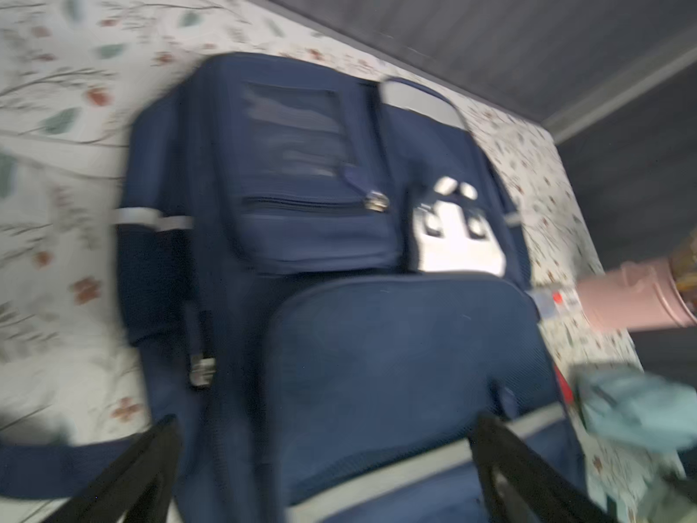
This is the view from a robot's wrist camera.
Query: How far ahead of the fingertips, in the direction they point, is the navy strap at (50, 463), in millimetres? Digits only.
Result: 39
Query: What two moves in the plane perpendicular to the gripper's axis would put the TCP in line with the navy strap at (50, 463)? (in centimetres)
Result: left 15.2, down 8.0
